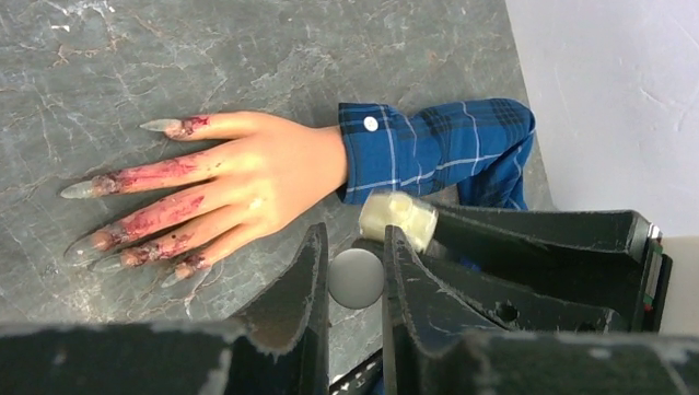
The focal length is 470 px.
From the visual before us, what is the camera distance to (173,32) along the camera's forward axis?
1.058 ft

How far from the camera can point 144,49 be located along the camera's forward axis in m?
0.31

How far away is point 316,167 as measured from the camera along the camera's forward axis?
34.5cm

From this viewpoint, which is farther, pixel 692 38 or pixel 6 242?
pixel 692 38

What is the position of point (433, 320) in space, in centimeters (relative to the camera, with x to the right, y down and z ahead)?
(1.4, 2.0, 7.9)

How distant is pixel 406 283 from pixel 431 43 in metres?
0.51

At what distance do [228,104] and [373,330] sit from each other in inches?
9.09

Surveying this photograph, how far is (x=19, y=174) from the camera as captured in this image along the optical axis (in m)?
0.25

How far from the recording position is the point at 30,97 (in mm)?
259

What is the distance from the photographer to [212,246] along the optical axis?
0.30 meters

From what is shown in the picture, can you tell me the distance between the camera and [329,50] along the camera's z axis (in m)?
0.43

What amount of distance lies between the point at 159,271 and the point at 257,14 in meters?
0.21

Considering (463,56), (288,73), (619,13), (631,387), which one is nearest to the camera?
(631,387)

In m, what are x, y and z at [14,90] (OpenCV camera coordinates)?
(-0.179, -0.057, 0.255)

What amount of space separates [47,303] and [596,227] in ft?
0.90

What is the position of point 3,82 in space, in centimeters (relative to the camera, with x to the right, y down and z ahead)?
(-18.2, -6.1, 25.2)

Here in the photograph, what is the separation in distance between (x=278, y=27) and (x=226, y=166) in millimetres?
149

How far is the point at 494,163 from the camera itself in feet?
1.77

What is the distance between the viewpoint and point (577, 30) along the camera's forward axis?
705 mm

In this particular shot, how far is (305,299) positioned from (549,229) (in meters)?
0.16

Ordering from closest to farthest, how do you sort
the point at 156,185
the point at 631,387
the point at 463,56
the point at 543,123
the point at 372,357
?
1. the point at 631,387
2. the point at 156,185
3. the point at 372,357
4. the point at 463,56
5. the point at 543,123

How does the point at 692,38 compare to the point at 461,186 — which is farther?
the point at 692,38

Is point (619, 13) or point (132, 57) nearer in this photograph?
point (132, 57)
